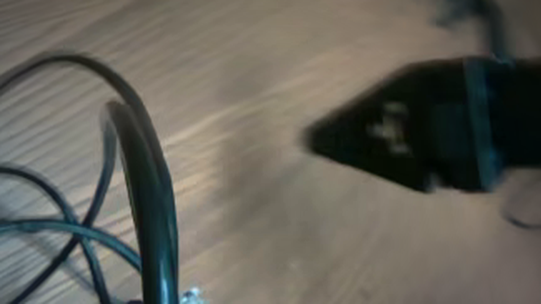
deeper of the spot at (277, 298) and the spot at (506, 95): spot at (277, 298)
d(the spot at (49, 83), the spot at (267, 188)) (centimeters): 20.0
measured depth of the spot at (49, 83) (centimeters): 36.8
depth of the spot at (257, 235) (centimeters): 44.4
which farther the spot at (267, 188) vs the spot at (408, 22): spot at (408, 22)
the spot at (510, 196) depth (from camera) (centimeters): 69.1
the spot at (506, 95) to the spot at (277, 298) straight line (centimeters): 23.4
